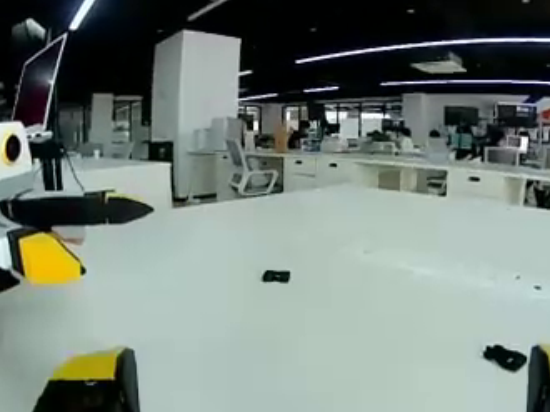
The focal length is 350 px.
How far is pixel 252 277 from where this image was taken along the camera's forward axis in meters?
0.417

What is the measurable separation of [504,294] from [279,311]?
0.817 feet

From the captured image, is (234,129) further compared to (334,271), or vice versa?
(234,129)

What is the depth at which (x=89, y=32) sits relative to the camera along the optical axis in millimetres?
4418

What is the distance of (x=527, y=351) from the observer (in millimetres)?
211

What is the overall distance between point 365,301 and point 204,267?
212 millimetres

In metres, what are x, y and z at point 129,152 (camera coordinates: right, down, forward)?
(-2.413, -0.850, 5.393)

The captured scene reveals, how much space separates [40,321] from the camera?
0.274 meters

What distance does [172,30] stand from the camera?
184.91 inches

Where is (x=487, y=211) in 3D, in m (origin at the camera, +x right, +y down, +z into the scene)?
(0.556, 0.015, 0.808)

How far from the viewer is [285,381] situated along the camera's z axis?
220mm

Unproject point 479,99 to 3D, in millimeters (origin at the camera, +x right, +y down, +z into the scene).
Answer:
(2823, -1527, 4189)

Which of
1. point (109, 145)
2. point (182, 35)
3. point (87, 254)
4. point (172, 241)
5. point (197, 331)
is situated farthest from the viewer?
point (109, 145)

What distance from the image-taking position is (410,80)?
4415 mm

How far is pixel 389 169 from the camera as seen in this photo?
293.3 cm

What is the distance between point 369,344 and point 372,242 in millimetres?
308

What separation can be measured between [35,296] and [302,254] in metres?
0.362

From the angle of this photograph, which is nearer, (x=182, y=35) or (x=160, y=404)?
(x=160, y=404)

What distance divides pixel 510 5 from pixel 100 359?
14.522 ft

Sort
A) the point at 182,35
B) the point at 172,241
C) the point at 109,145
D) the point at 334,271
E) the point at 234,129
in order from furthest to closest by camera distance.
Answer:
the point at 109,145 → the point at 182,35 → the point at 234,129 → the point at 172,241 → the point at 334,271

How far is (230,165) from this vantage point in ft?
13.019

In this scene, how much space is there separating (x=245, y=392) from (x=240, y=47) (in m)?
5.866

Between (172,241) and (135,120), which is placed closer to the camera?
(172,241)
